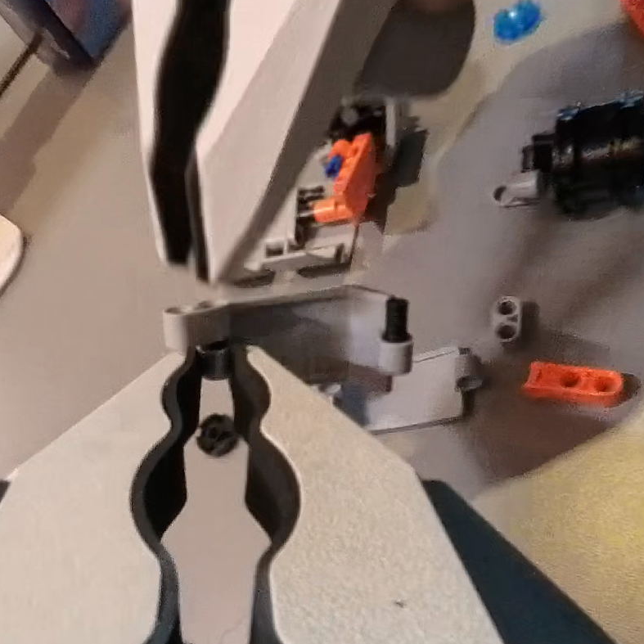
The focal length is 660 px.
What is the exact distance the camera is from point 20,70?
0.493 m

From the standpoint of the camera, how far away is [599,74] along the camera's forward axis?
0.822ft

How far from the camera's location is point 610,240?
0.214 m

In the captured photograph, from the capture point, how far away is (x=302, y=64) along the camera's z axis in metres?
0.119

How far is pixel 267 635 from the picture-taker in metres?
0.068

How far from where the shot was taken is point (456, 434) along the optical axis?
19.9cm

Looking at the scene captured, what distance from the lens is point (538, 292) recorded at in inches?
8.42

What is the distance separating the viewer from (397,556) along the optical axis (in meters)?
0.081

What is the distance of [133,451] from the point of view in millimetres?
95
